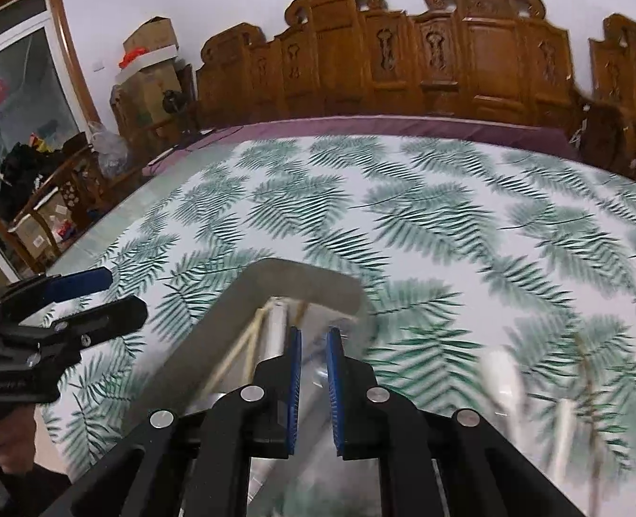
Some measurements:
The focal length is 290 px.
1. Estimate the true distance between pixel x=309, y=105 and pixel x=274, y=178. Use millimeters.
997 millimeters
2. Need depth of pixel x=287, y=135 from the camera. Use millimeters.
1146 millimeters
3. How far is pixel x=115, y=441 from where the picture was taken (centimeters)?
19.3 centimeters
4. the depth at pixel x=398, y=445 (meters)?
0.057 meters
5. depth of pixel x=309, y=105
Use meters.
1.317 meters
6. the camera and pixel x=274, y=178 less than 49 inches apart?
Yes
